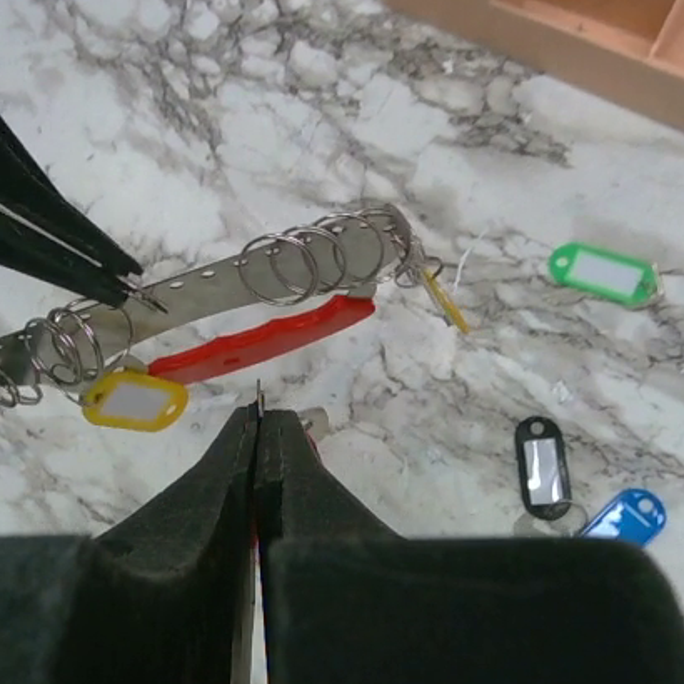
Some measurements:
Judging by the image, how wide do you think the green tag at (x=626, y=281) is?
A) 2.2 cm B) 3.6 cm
A) 2.2 cm
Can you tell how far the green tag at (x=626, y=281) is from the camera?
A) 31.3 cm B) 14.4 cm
A) 31.3 cm
